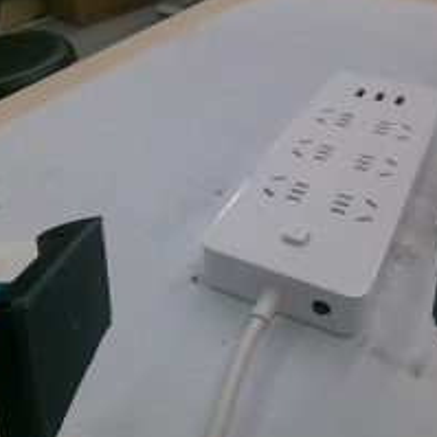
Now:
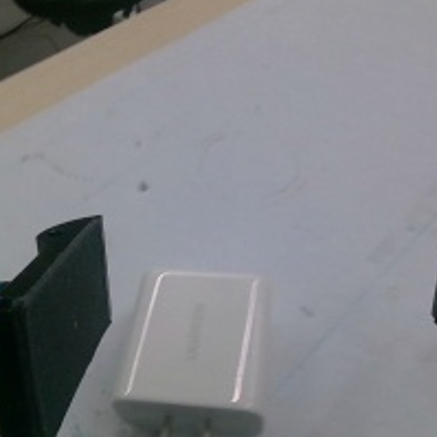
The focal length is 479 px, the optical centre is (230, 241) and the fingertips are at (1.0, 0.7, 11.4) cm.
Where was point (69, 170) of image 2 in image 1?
out of view
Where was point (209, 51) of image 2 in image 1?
[63, 110]
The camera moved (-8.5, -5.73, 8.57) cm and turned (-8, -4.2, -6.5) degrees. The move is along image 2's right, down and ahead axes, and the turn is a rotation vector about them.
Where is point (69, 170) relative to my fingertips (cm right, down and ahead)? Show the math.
Match in image 1: out of view, so can't triangulate
Depth by eye ≈ 24.3 cm
Right of the camera ≈ -8.3 cm
Down from the camera ≈ -3.7 cm
From the fingertips = (right, down, depth) - fingertips = (-8.3, -3.7, 24.3) - (1.0, 0.7, 11.4) = (-9.3, -4.4, 12.9) cm
Would the fingertips close on that exact spot? no
